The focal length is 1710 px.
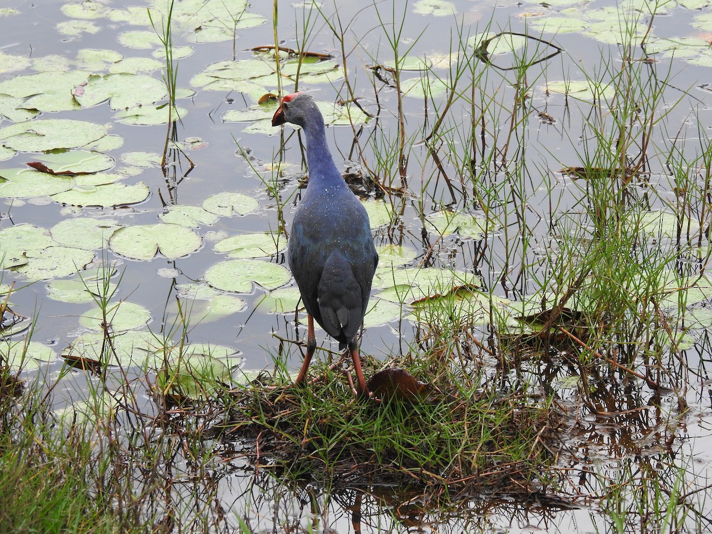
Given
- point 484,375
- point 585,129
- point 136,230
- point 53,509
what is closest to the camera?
point 53,509

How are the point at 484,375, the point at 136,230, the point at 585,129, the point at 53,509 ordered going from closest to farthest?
the point at 53,509 → the point at 484,375 → the point at 136,230 → the point at 585,129

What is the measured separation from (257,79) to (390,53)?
3.93 feet

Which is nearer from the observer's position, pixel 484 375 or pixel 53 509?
pixel 53 509

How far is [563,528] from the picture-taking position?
215 inches

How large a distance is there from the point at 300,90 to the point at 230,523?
5776mm

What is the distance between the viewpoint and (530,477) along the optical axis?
5762 millimetres

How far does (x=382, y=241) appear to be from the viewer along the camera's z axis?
8.67 metres

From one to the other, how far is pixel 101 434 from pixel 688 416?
7.44ft

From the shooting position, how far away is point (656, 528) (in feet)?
17.3

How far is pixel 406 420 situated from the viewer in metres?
5.96

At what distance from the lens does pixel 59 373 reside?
21.9 ft

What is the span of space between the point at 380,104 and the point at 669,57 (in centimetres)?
213

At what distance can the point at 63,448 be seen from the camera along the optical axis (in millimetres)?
5434

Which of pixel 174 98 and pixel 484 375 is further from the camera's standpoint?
pixel 174 98

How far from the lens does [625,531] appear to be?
5.36 m

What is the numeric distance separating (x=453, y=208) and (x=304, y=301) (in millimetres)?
3056

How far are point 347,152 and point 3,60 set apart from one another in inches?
102

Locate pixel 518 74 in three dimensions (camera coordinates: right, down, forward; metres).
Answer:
(0.92, -1.09, 9.67)

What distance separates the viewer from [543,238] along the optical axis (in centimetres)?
838

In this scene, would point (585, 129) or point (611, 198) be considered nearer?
point (611, 198)

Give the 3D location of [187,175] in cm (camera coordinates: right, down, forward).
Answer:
(-94, -51, 948)

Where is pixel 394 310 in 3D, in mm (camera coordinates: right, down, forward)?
(172, 191, 7570)
